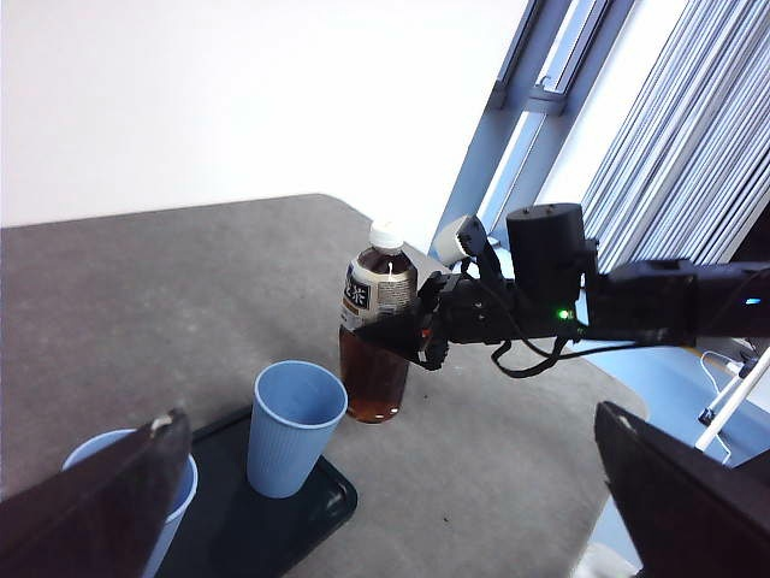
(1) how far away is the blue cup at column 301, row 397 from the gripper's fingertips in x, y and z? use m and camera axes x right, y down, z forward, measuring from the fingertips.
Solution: (-0.091, 0.075, 0.406)
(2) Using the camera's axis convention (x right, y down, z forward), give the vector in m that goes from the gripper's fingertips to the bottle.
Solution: (-0.014, -0.037, 0.396)
